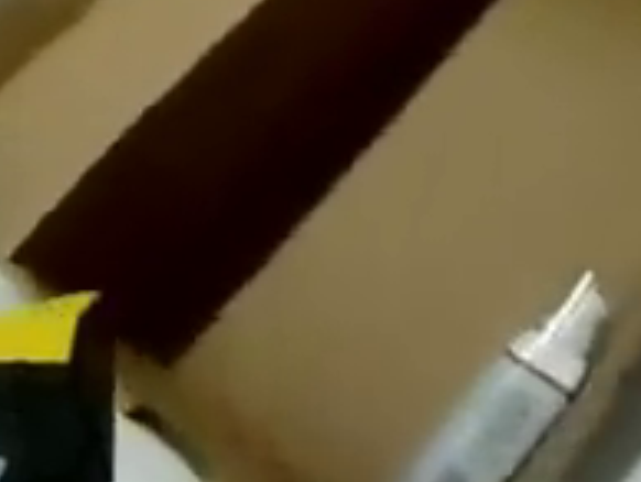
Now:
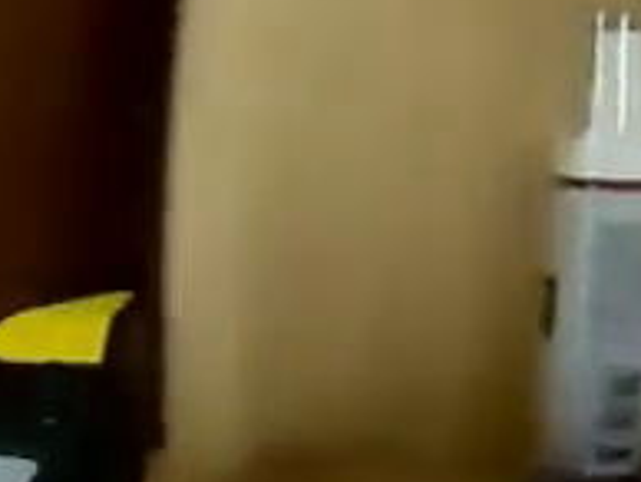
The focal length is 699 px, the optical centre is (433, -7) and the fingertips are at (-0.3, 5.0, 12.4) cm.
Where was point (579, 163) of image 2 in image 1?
[523, 348]
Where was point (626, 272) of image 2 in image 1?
[503, 424]
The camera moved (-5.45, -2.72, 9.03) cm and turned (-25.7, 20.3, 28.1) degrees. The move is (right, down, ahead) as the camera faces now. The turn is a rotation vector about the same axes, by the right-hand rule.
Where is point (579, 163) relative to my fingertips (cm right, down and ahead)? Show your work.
Match in image 1: (523, 348)
Lens distortion: too large to triangulate
Depth by eye ≈ 14.5 cm
Right of the camera ≈ 3.2 cm
Down from the camera ≈ 3.6 cm
Offset = (right, down, depth) - fingertips = (3.2, 3.6, 14.5) - (-0.3, 5.0, 12.4) = (3.5, -1.4, 2.1) cm
Between the fingers? no
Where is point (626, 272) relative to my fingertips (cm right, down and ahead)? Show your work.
Match in image 1: (503, 424)
Lens distortion: too large to triangulate
Depth by eye ≈ 13.8 cm
Right of the camera ≈ 4.2 cm
Down from the camera ≈ 6.0 cm
Offset = (right, down, depth) - fingertips = (4.2, 6.0, 13.8) - (-0.3, 5.0, 12.4) = (4.5, 1.0, 1.4) cm
Between the fingers? maybe
